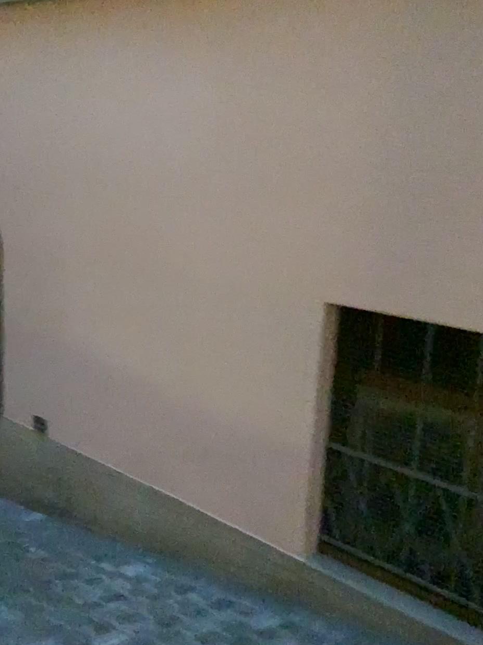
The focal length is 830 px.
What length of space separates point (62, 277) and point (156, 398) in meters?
0.82

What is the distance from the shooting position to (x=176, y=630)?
2797 mm

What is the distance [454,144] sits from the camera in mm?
2413

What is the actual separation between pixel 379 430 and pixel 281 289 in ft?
2.00

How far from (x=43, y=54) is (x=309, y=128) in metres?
1.67

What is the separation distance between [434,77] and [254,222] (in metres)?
0.84

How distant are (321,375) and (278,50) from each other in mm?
1117

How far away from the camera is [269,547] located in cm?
309

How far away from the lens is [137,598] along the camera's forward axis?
3067 mm

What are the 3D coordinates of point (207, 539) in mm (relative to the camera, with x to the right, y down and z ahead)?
(-138, 885, 3346)

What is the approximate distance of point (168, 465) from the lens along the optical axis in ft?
11.4

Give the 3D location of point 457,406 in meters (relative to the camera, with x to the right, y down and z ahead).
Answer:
(0.70, 0.27, 2.64)

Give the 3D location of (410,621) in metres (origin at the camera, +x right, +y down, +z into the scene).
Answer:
(0.55, 0.98, 2.66)

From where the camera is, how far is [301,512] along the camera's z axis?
2.96 m

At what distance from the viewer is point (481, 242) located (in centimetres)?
237

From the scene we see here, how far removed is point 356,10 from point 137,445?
198 centimetres

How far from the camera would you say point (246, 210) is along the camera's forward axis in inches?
119

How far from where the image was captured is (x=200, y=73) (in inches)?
124
